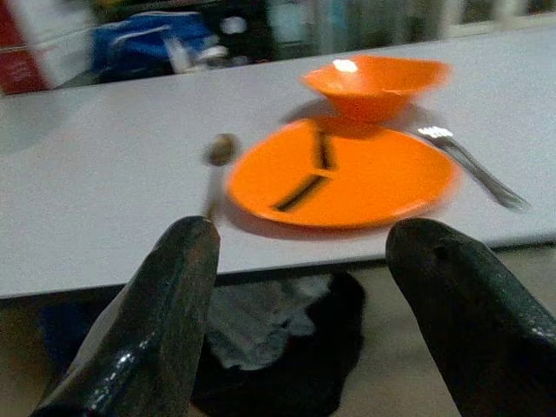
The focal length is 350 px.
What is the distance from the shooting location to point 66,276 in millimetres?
305

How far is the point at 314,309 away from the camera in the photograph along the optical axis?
2.783 ft

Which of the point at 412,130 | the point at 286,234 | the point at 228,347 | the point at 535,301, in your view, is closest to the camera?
the point at 535,301

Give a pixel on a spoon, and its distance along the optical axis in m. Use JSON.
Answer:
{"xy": [215, 169], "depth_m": 0.419}

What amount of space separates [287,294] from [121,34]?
75.3 cm

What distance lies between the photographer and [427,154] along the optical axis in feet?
1.237

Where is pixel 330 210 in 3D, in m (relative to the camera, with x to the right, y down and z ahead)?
(0.048, 0.006, 0.326)

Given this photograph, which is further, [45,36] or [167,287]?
[45,36]

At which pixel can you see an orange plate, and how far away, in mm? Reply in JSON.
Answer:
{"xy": [343, 174], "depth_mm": 377}

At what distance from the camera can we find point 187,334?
0.223 feet

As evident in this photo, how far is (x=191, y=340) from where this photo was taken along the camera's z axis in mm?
70

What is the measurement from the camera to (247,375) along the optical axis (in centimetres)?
78.5

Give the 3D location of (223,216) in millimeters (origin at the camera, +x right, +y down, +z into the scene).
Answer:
(-53, 12, 344)

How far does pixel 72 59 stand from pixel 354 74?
0.816 m

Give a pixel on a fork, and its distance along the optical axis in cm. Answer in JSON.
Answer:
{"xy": [473, 166], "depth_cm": 36.5}

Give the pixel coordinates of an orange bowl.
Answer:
(374, 84)

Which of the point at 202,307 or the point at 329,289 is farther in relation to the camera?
the point at 329,289

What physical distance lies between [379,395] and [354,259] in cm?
72.7

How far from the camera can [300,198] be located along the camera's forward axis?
347 mm

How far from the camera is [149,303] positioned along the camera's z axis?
62 millimetres

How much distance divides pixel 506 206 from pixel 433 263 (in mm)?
286
